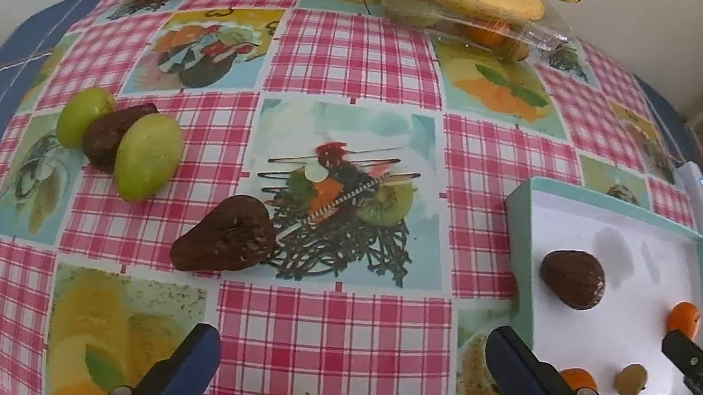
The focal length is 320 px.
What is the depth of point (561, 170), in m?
0.204
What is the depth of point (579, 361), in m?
0.157
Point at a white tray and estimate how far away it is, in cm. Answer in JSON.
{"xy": [519, 241], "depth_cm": 16.3}
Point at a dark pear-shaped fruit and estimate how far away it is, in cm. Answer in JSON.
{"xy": [225, 236], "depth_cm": 13.6}
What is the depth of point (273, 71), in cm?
20.3
